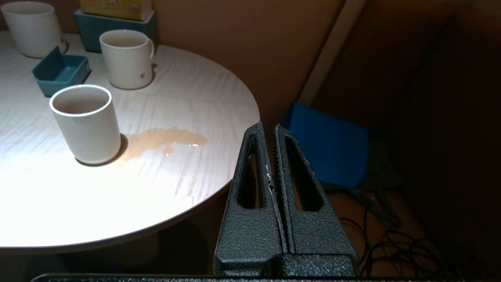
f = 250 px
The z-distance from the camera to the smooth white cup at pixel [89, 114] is 32 centimeters.
